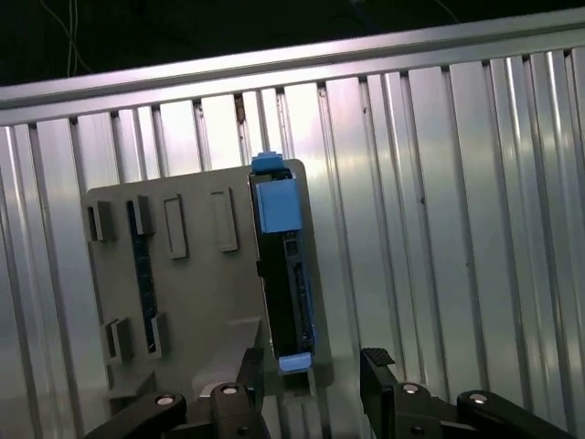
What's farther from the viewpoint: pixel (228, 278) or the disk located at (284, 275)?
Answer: Pixel (228, 278) is farther.
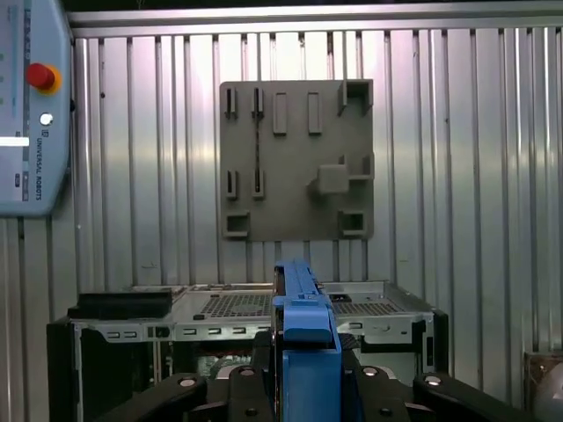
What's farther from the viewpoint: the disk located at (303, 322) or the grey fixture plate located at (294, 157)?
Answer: The grey fixture plate is farther.
